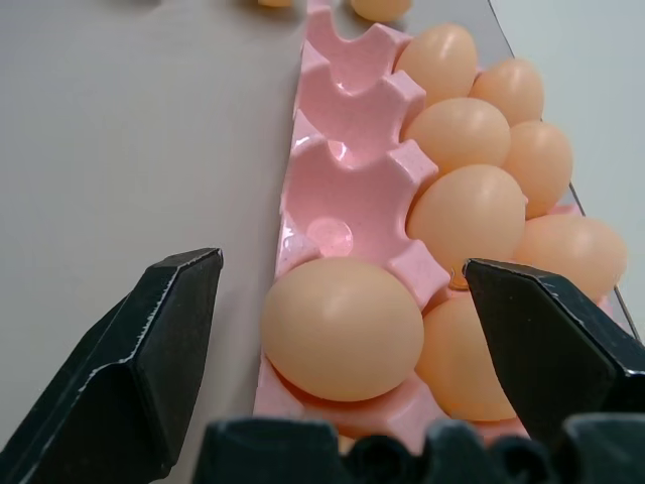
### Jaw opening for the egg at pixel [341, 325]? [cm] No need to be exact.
I'd estimate 4 centimeters.

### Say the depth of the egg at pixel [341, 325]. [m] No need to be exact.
0.10 meters.

